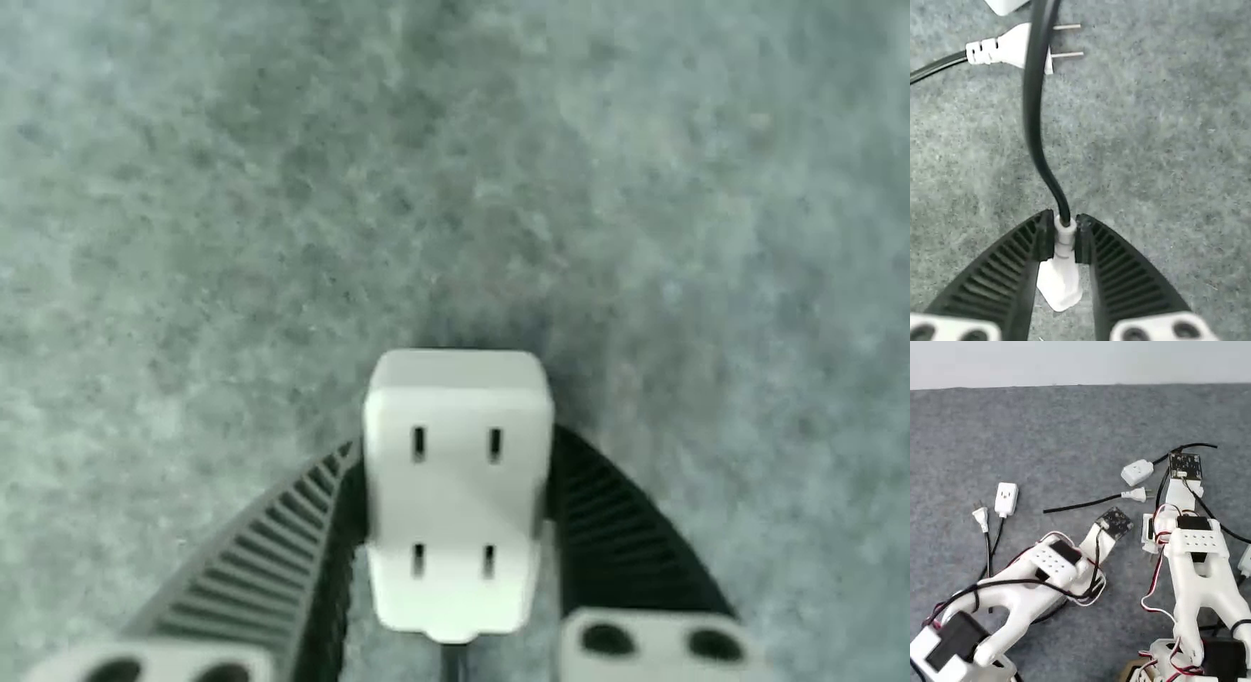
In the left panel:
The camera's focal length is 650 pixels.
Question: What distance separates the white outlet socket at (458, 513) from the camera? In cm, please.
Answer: It's roughly 9.9 centimeters from the lens.

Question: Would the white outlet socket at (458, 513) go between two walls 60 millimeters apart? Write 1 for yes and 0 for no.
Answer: 1

